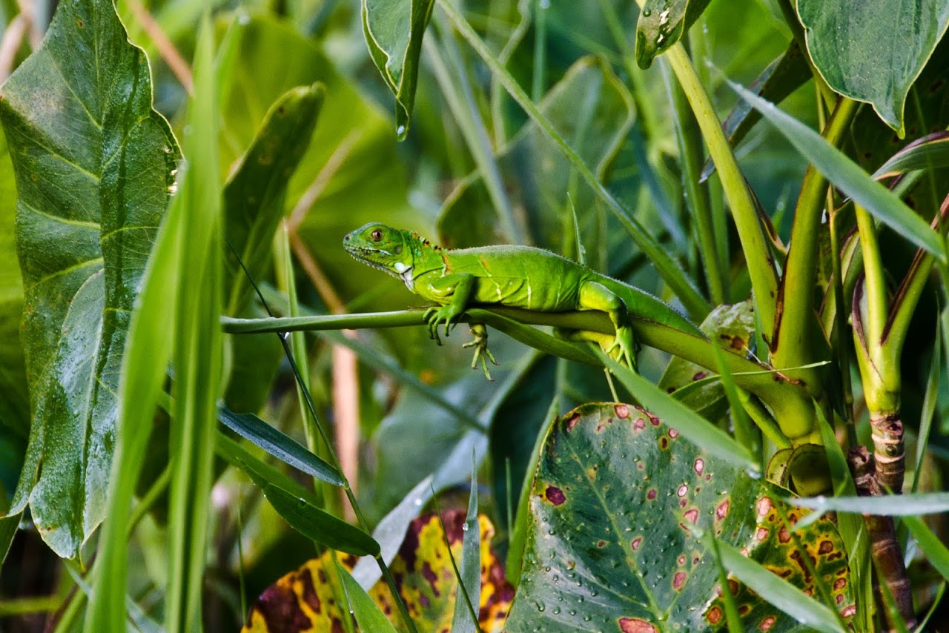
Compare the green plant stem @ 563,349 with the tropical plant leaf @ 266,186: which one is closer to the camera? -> the green plant stem
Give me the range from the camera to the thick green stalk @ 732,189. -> roughly 55.9 centimetres
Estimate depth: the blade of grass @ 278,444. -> roughly 53.1 centimetres
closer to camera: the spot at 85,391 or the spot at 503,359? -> the spot at 85,391
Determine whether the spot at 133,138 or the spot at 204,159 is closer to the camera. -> the spot at 204,159
